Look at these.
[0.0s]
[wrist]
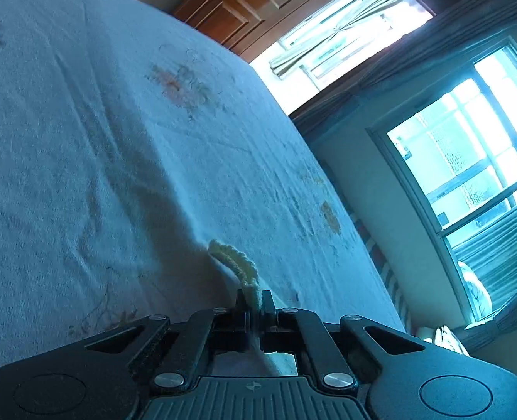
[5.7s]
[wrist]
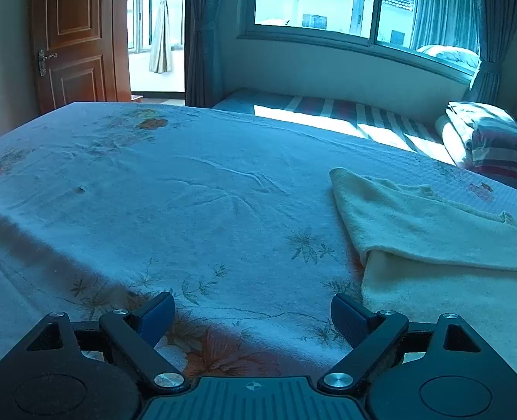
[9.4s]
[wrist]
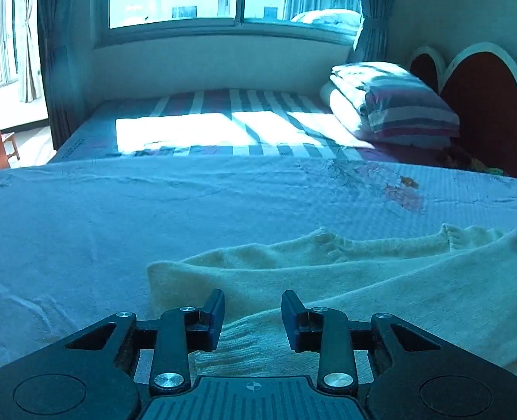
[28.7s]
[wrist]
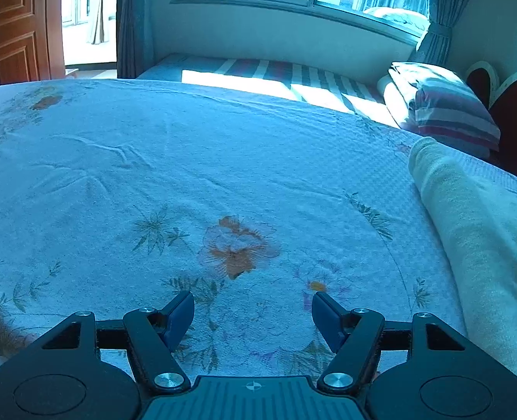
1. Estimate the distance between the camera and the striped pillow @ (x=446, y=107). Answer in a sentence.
Relative to the camera, the striped pillow @ (x=446, y=107) sits at a depth of 1.02 m.
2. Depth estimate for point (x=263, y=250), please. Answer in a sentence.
Point (x=263, y=250) lies at roughly 0.20 m from the camera.
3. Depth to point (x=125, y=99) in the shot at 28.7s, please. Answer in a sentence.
By my estimate, point (x=125, y=99) in the shot at 28.7s is 0.38 m from the camera.
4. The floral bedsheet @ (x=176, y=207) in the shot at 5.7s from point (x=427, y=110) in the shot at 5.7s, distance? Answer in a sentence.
The vector from the floral bedsheet @ (x=176, y=207) in the shot at 5.7s to point (x=427, y=110) in the shot at 5.7s has a length of 1.92 m.
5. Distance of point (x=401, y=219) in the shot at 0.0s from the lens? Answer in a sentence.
The estimated depth of point (x=401, y=219) in the shot at 0.0s from the camera is 1.75 m.
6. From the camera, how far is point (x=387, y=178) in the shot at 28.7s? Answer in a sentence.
The depth of point (x=387, y=178) in the shot at 28.7s is 0.31 m.
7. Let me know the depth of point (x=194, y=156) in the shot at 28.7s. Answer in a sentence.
The scene depth at point (x=194, y=156) in the shot at 28.7s is 0.28 m.
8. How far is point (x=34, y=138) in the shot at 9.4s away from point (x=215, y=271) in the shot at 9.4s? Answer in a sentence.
The estimated distance from point (x=215, y=271) in the shot at 9.4s to point (x=34, y=138) in the shot at 9.4s is 3.33 m.
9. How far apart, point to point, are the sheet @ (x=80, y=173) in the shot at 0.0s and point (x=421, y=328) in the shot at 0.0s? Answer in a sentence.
Going straight from the sheet @ (x=80, y=173) in the shot at 0.0s to point (x=421, y=328) in the shot at 0.0s covers 2.17 m.
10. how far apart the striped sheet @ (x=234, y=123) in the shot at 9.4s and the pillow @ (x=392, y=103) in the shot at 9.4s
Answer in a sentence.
In the real scene, the striped sheet @ (x=234, y=123) in the shot at 9.4s and the pillow @ (x=392, y=103) in the shot at 9.4s are separated by 0.68 m, point to point.
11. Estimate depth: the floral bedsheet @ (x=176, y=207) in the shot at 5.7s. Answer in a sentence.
In camera coordinates, the floral bedsheet @ (x=176, y=207) in the shot at 5.7s has a depth of 0.28 m.
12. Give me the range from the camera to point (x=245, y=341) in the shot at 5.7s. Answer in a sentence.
The scene depth at point (x=245, y=341) in the shot at 5.7s is 0.17 m.
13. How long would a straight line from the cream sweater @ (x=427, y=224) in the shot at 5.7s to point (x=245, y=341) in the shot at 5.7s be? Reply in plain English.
Straight-line distance, the cream sweater @ (x=427, y=224) in the shot at 5.7s to point (x=245, y=341) in the shot at 5.7s: 0.25 m.
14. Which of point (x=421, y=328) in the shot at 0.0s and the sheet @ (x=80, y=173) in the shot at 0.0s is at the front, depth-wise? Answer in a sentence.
Between point (x=421, y=328) in the shot at 0.0s and the sheet @ (x=80, y=173) in the shot at 0.0s, the one closer to the camera is the sheet @ (x=80, y=173) in the shot at 0.0s.
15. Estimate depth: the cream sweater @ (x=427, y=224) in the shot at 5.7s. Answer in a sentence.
The camera is separated from the cream sweater @ (x=427, y=224) in the shot at 5.7s by 0.29 m.
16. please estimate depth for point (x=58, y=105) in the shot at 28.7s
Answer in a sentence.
Relative to the camera, point (x=58, y=105) in the shot at 28.7s sits at a depth of 0.35 m.
